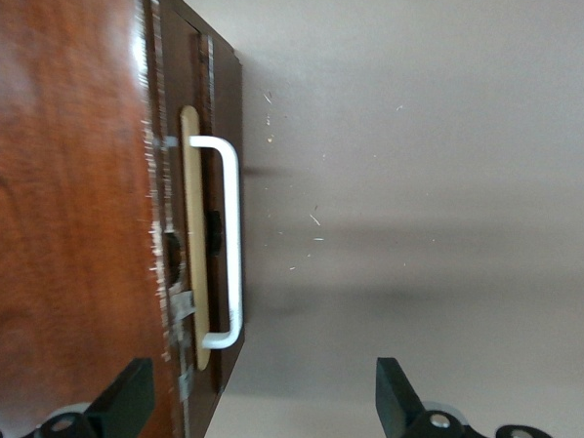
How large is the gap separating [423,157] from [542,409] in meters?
0.346

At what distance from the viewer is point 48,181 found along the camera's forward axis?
224 mm

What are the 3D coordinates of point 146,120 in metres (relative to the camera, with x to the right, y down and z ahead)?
(-0.082, -0.055, 0.211)

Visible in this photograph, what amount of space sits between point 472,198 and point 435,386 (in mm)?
237

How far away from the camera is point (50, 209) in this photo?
0.228 metres

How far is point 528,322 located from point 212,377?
1.198 feet

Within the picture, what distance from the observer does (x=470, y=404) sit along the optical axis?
1.526 feet

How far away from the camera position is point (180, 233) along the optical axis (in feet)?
0.835

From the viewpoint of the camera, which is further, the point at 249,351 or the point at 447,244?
the point at 249,351

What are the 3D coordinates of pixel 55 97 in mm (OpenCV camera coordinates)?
(-135, -69, 213)

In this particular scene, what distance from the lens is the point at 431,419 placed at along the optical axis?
0.104 meters

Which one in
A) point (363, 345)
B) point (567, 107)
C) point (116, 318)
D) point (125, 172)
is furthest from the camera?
point (363, 345)

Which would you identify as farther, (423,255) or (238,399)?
(238,399)

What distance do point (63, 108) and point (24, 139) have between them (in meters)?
0.032

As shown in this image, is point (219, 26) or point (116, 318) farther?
point (219, 26)

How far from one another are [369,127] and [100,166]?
28.0cm

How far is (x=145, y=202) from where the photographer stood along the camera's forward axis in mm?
221

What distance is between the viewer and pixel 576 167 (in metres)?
0.399

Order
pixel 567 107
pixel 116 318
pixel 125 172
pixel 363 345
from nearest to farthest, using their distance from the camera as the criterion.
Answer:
pixel 125 172
pixel 116 318
pixel 567 107
pixel 363 345

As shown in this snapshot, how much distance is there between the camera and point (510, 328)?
1.449 feet

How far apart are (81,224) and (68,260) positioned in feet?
0.086

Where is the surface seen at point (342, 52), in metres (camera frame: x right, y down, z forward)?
(0.052, -0.173, 0.395)

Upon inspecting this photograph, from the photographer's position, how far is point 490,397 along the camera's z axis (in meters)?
0.461
